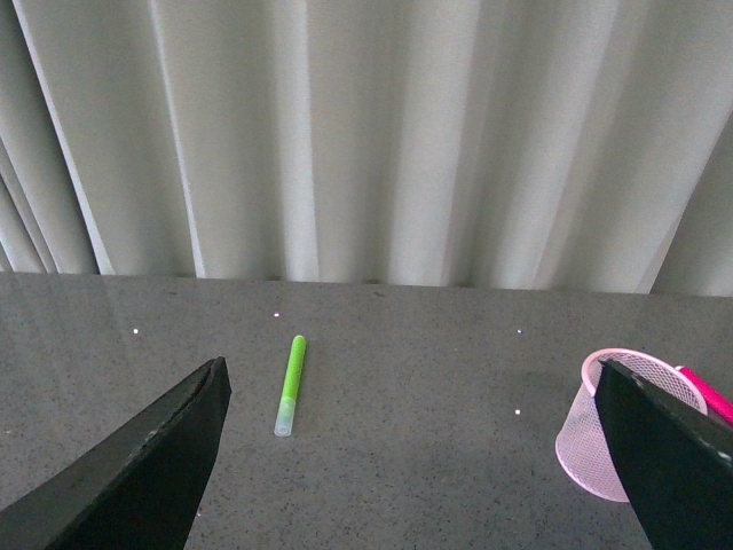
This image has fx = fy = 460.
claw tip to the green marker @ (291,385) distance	39 centimetres
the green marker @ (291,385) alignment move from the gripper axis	left 9 centimetres, then down 26 centimetres
